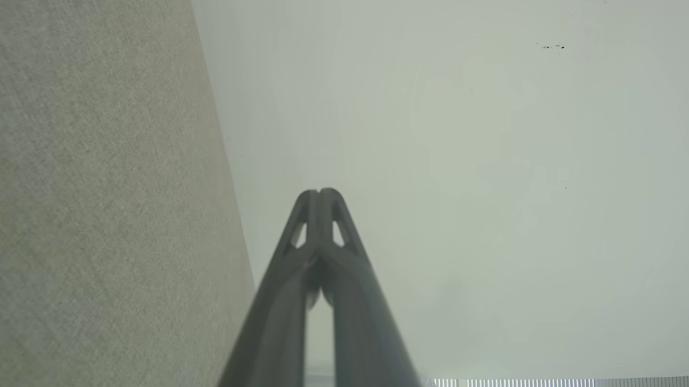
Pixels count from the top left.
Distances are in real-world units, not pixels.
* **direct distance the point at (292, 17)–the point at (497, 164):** 464 millimeters.
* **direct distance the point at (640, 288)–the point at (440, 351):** 557 millimeters.
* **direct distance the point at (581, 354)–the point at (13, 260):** 1234 millimeters.
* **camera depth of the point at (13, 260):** 140 millimeters.
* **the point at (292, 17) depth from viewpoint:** 524 millimeters.
